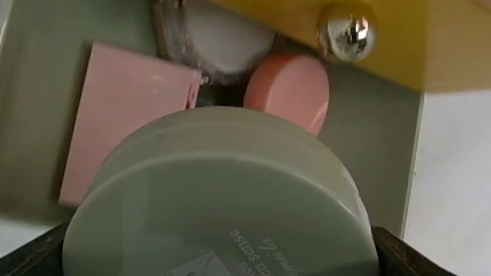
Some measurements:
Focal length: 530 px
Query: State the distance between the gripper fingertips and the pink round compact located at (288,87). No need to be exact.
Result: 0.14 meters
Query: How far from the tips of my gripper is the open grey drawer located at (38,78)? No need to be exact.
Result: 0.12 meters
Query: Are the jaws nearer the flat pink square or the grey-green round compact located at (220,247)?
Result: the grey-green round compact
Query: Moving forward 0.069 meters along where it's aimed, does the hand stay short of the pale jar?
Result: yes
Query: Is the pale jar right of the gripper or left of it?
Result: left
